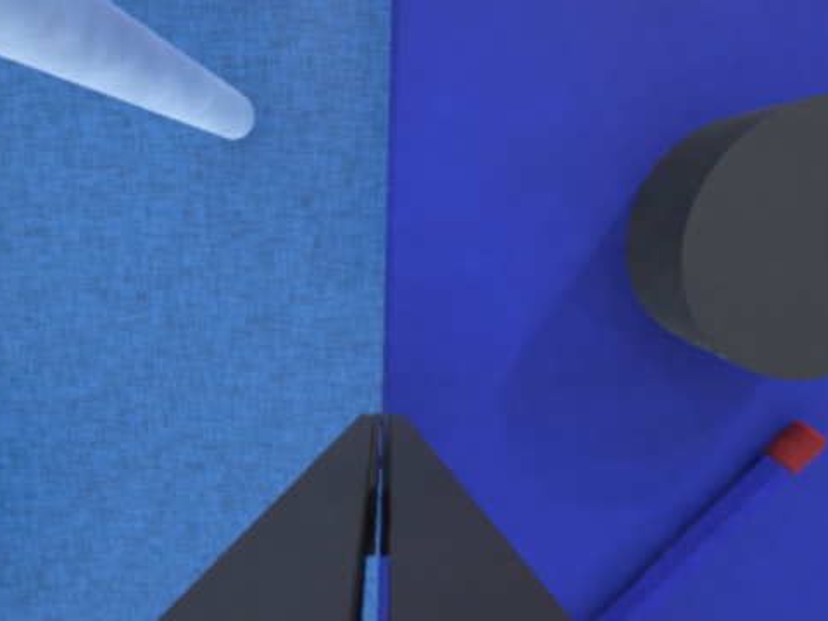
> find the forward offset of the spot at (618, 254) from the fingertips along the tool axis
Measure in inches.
0.3 inches
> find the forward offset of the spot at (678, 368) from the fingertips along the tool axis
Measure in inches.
0.3 inches
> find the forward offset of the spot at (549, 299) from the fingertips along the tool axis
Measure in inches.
0.3 inches
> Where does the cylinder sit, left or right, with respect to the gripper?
right
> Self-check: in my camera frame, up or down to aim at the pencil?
down
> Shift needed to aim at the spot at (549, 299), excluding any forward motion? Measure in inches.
1.8 inches right / 1.5 inches up
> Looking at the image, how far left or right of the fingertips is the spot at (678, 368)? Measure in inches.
3.2 inches right
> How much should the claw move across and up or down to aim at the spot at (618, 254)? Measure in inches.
2.5 inches right / 1.9 inches up
